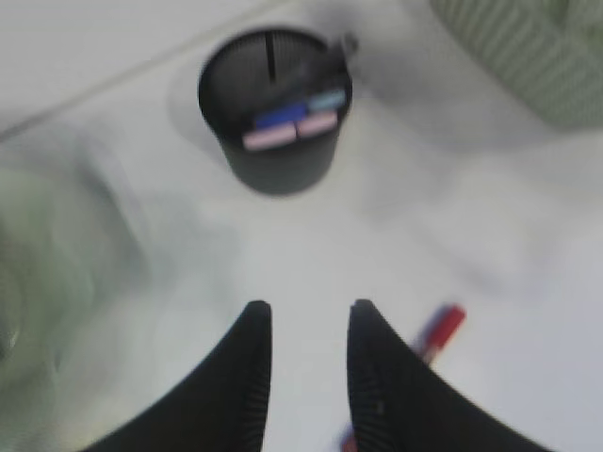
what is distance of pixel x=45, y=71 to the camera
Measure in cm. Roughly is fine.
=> Around 35 centimetres.
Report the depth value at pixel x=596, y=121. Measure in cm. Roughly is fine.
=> Around 32 centimetres.
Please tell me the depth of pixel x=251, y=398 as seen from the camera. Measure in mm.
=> Around 84 millimetres.
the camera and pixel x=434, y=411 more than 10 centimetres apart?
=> No.
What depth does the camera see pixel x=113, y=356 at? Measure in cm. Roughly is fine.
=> Around 31 centimetres.
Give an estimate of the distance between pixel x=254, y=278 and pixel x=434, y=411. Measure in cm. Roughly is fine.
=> Around 25 centimetres.
